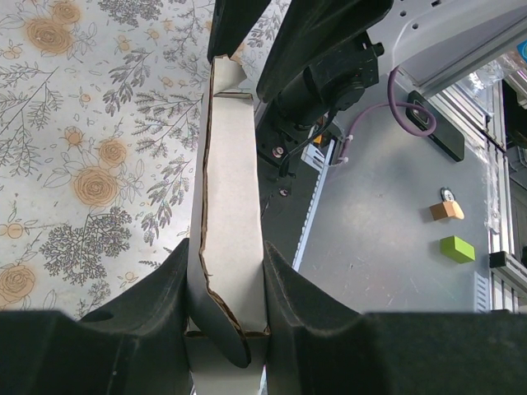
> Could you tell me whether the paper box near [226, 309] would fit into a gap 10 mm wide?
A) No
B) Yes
A
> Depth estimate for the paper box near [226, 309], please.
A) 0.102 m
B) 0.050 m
A
